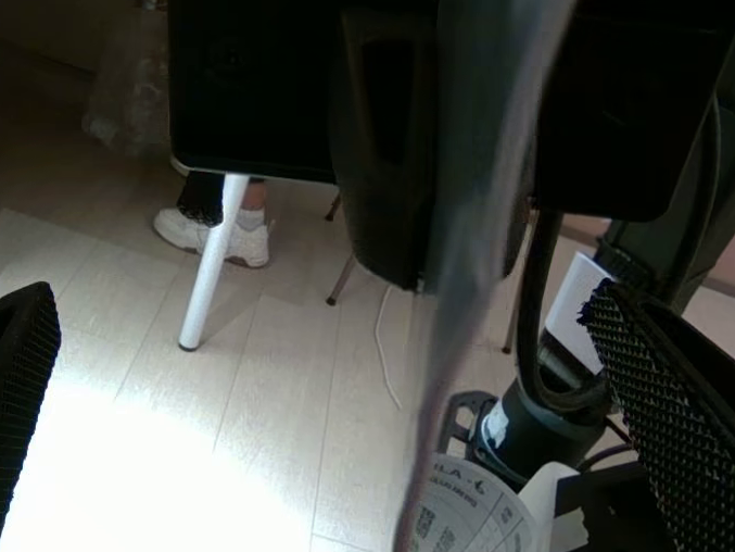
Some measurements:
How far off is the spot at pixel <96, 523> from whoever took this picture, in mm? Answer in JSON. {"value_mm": 1014}
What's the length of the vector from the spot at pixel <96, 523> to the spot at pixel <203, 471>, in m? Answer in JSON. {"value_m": 0.211}
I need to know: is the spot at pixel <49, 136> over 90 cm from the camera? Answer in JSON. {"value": true}
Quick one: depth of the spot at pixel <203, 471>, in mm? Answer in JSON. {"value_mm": 1172}
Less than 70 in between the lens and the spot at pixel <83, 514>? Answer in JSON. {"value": true}
